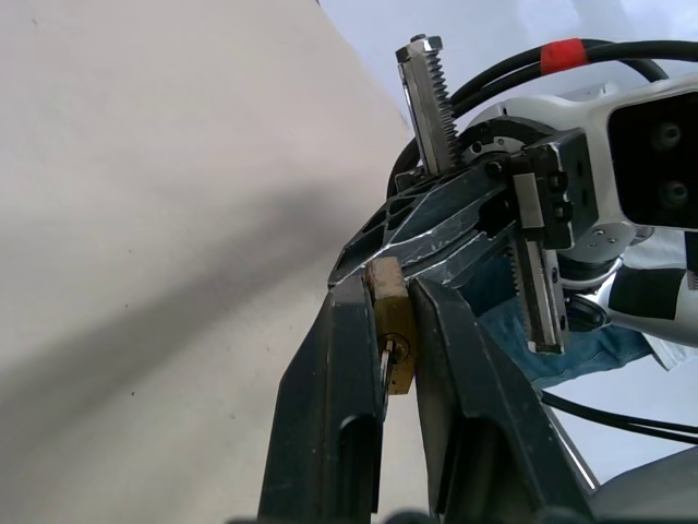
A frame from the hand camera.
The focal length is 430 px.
depth of the spot at pixel 82,344
1. 53.0 cm
2. 27.8 cm
3. 14.6 cm
3
Depth-wise, the spot at pixel 283,397 or the spot at pixel 628,317: which comes first?
1. the spot at pixel 283,397
2. the spot at pixel 628,317
1
the depth at the spot at pixel 251,451?
1. 18.1 cm
2. 33.5 cm
1
Give me the depth of the padlock at 392,326.
1. 4.6 cm
2. 33.7 cm
3. 9.0 cm
4. 17.4 cm
3
Range to the spot at pixel 555,201?
1. 13.3 cm
2. 4.8 cm
3. 2.9 cm
4. 8.0 cm
1
Which sits in front relative to the camera, the spot at pixel 134,155 or the spot at pixel 649,474?
1. the spot at pixel 134,155
2. the spot at pixel 649,474
1
what's the real distance the padlock at 392,326 to the spot at pixel 649,474
1. 32.3 cm
2. 16.6 cm
1
